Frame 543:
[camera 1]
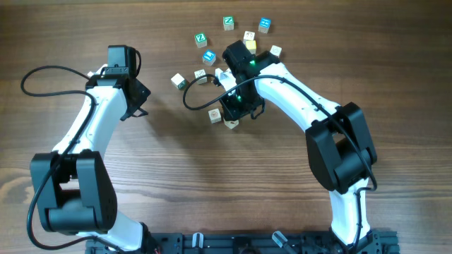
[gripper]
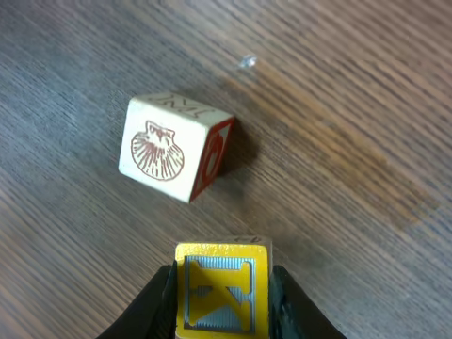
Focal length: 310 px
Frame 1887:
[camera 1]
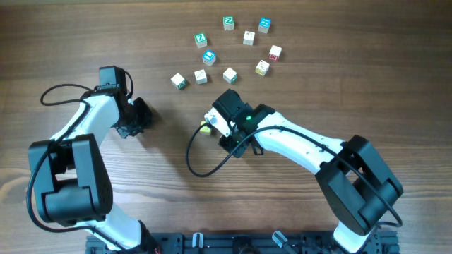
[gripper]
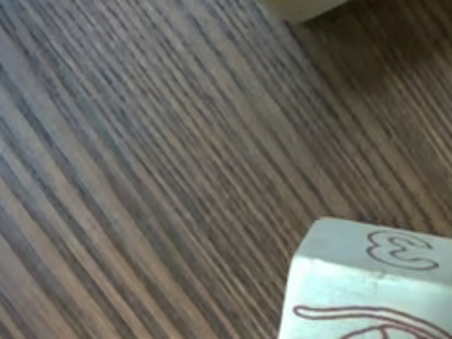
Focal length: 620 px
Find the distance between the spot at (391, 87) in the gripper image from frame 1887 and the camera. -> 0.103 m
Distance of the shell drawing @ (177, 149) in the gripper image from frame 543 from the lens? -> 0.103 m
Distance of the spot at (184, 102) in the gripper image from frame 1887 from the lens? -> 0.113 m
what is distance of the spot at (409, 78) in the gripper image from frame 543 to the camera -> 0.102 m
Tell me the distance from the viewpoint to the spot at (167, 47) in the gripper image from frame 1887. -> 0.112 m
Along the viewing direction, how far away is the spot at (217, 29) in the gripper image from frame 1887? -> 0.110 m
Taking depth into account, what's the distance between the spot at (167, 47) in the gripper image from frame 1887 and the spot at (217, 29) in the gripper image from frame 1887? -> 0.009 m
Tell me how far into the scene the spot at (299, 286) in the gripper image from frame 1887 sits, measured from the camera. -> 0.085 m
